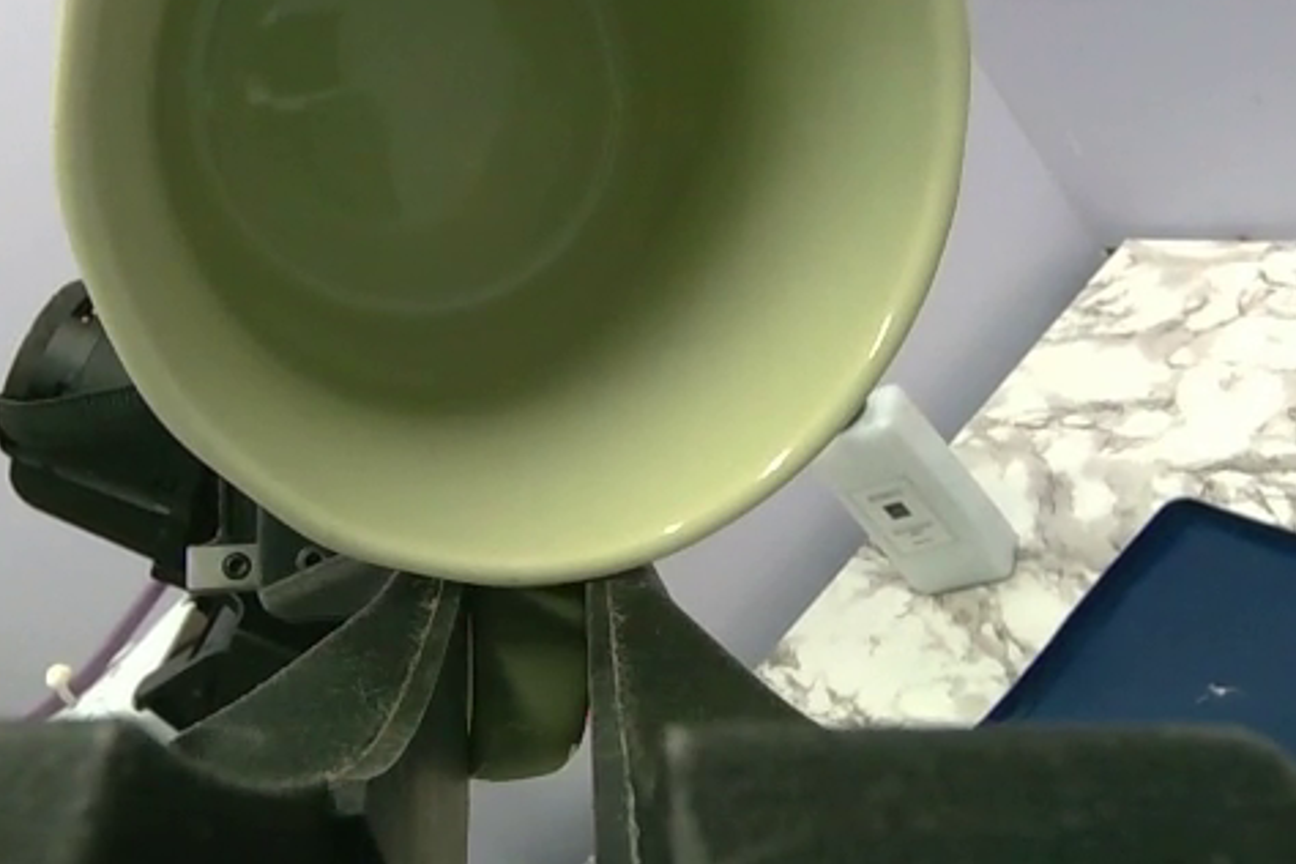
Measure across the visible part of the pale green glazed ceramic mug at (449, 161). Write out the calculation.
Physical size ≈ 8.6 cm
Endpoints: (58, 161), (958, 161)
Size in pixels = 958 - 58 = 900 px
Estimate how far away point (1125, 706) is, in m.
0.617
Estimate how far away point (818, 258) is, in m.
0.124
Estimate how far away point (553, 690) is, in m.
0.127
